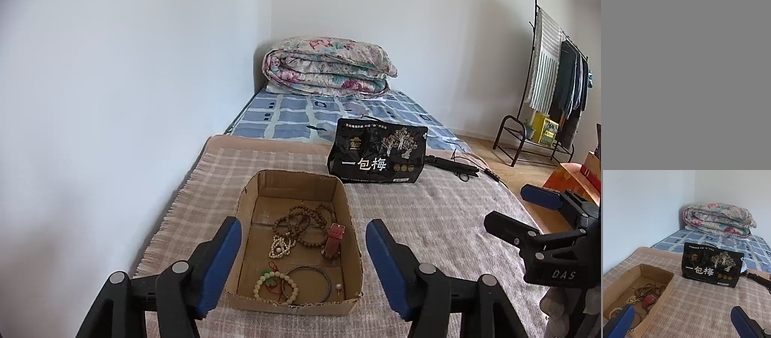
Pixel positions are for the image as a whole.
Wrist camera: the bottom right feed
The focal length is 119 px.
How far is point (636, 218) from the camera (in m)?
0.612
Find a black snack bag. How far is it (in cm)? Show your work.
Location: (712, 265)
Edge pixels: (681, 259), (741, 271)
Span in the image = sqrt((741 - 681)^2 + (271 - 259)^2) = 61 px
Physical span: about 23.8 cm
Distance = focal length * physical span / span in the image = 119 * 23.8 / 61 = 46.4 cm
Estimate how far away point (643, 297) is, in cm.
38.9
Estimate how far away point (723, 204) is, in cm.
101.7
